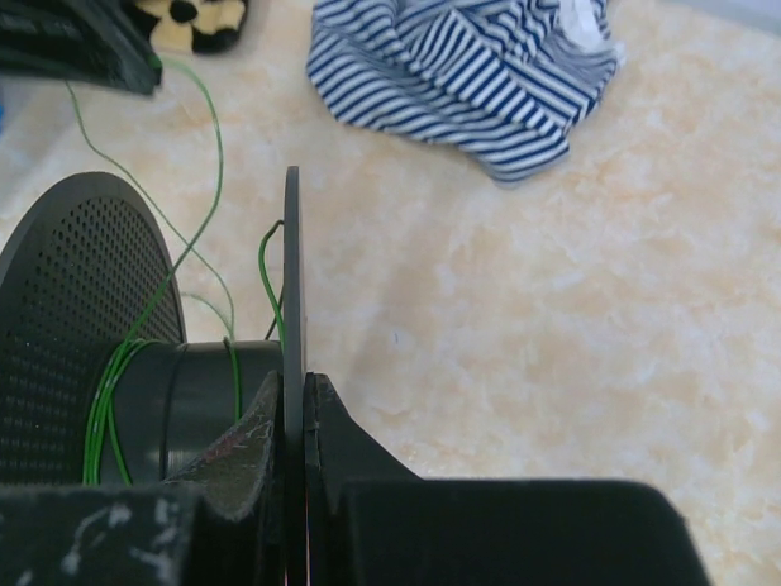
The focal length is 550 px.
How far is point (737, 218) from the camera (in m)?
0.399
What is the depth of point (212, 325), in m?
0.415
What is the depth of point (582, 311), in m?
0.394
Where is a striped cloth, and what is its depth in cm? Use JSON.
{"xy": [476, 75], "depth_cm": 38.7}
